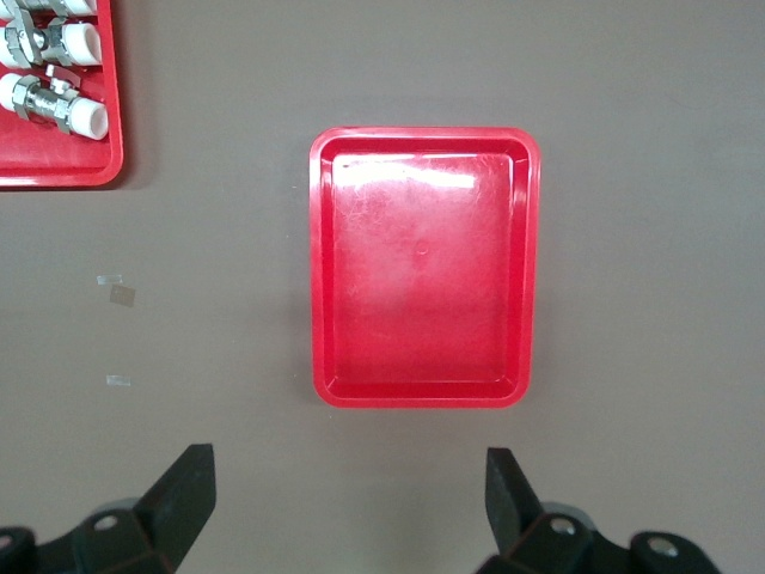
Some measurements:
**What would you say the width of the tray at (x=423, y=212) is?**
about 26.1 cm

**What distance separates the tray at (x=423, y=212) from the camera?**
about 56.2 cm

